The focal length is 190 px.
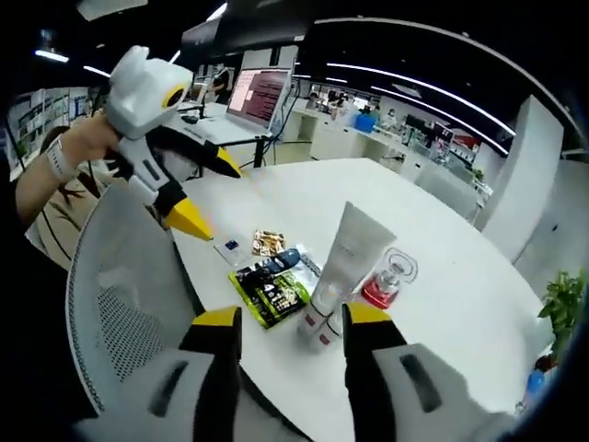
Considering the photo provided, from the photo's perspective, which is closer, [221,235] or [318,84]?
[221,235]

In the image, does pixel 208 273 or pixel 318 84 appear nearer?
pixel 208 273

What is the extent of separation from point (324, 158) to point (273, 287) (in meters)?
3.033

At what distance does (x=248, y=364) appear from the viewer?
19.3 centimetres

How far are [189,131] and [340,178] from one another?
2.082 feet

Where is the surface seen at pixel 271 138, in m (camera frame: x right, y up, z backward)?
(-0.071, 0.270, -0.596)

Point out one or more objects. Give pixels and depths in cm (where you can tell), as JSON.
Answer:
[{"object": "monitor", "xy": [258, 91], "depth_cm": 58.0}, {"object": "green packet", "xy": [272, 289], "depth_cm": 29.3}, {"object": "white mesh chair", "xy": [120, 312]}, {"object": "white tube", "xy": [346, 257], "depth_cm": 19.2}]

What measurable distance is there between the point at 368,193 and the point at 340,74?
585.5 cm

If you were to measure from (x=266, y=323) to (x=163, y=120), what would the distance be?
0.286 meters

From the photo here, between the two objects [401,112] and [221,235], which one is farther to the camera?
[401,112]

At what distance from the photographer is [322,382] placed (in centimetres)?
18.5

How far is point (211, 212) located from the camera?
426 millimetres

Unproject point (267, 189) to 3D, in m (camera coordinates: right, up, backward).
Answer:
(-0.074, 0.092, -0.559)

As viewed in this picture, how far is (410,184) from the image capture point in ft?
3.074

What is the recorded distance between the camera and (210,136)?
1.677 feet

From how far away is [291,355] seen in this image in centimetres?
21.4

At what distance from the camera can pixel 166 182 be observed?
13.8 cm

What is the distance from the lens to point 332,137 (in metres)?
2.814
